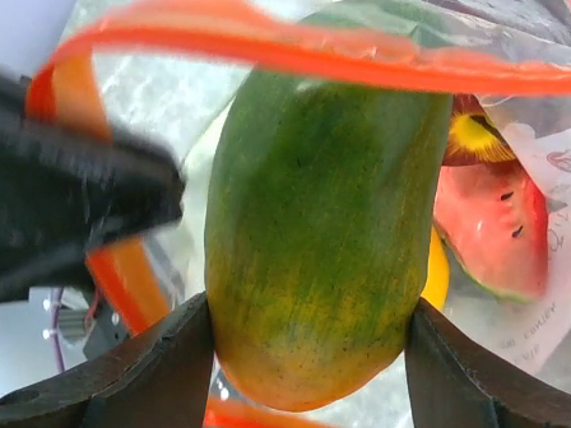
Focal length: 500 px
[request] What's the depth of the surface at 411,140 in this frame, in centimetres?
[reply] ~10.8 centimetres.
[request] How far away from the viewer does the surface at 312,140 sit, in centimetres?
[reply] ~10.6 centimetres.
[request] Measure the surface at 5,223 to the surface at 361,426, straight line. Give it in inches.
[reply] ~10.9 inches.
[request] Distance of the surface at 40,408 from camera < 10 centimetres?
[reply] Yes.
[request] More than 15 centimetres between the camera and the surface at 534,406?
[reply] No.
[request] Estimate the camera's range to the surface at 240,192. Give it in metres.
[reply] ~0.115 metres.
